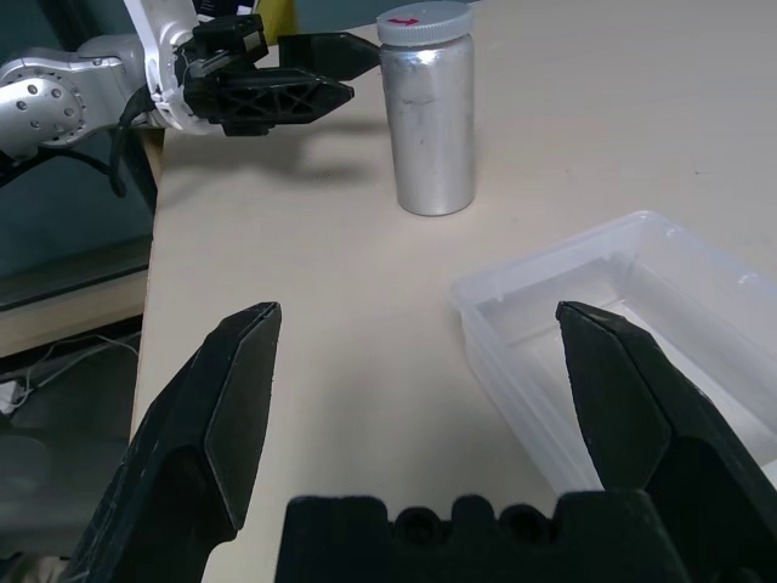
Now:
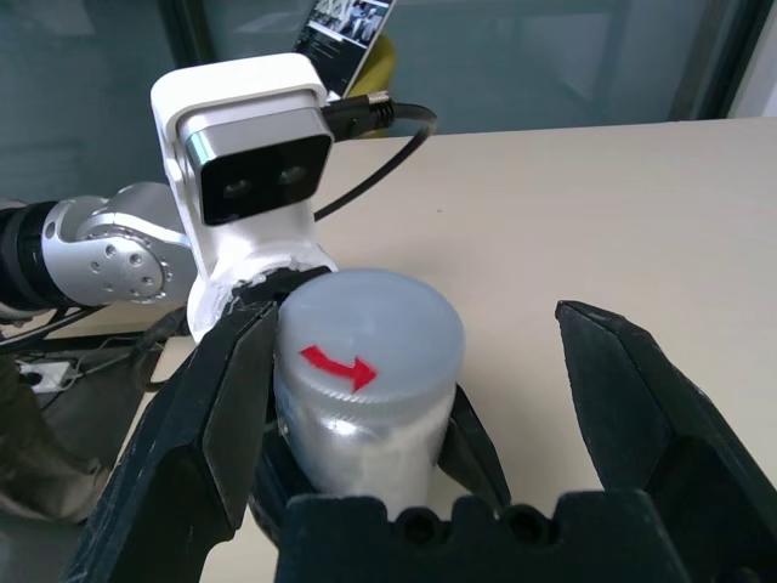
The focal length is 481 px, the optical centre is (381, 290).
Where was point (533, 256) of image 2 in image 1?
[479, 94]
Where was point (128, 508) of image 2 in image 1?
on the gripper
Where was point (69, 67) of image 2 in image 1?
out of view
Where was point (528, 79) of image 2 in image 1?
out of view
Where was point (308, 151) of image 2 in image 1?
moved
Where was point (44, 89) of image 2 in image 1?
out of view
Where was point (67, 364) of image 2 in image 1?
[14, 384]
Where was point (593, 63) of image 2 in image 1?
out of view
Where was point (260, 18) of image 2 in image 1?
out of view
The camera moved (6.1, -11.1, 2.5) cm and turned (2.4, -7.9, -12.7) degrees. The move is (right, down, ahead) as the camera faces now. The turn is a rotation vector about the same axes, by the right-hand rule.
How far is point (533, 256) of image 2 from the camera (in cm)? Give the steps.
Match in image 1: (479, 94)
Lens distortion: small
Without the rotation = (479, 94) rotated by (-2.4, 7.9, 12.7) degrees = (588, 143)
Disparity in y = 143 − 256 = -113 px
Pixels from centre = 143 − 290 = -147 px
Depth = (focal length × move down − pixels from centre × move ahead) / disparity = (481 × (-11.1) − (-147) × 2.5) / (-113) = (-5339.1 − (-367.5)) / (-113) = -4971.6 / (-113) = 44.0 cm
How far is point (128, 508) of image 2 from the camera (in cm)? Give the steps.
Match in image 1: it moves with the camera, so can't triangulate
Depth by eye ≈ 6.2 cm
